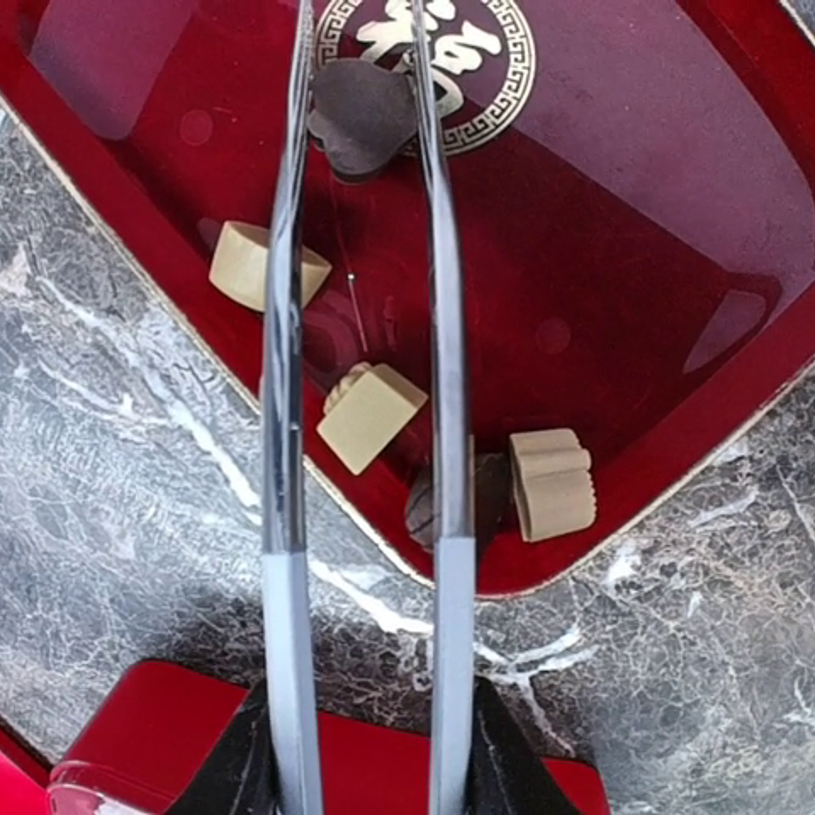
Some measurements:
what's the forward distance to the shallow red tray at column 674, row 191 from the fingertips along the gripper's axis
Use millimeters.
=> roughly 76 millimeters
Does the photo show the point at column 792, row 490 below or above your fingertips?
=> above
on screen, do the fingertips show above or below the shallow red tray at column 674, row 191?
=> below
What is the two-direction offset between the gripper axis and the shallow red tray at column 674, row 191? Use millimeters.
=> right 76 millimeters and up 82 millimeters
